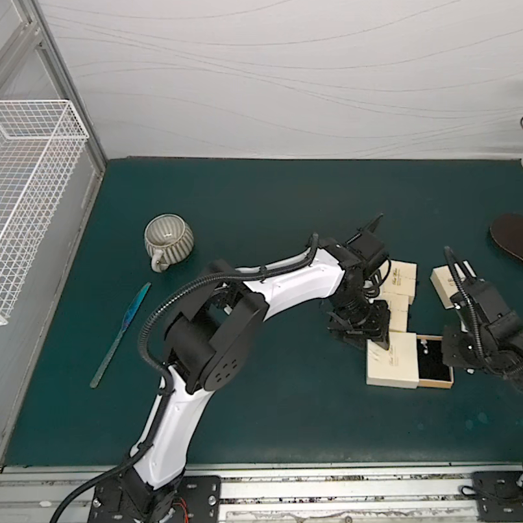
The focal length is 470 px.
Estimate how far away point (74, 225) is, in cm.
114.6
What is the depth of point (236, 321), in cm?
53.2
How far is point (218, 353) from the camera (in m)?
0.530
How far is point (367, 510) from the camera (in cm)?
74.2
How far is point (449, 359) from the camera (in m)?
0.760
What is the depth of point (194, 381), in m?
0.540
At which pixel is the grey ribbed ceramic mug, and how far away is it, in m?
(169, 235), 1.074 m
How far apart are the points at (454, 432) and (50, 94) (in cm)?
106.9
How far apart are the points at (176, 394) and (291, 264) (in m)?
0.213
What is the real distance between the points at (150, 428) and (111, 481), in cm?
23.8
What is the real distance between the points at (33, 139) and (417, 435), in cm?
84.5
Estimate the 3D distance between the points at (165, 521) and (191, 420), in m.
0.253
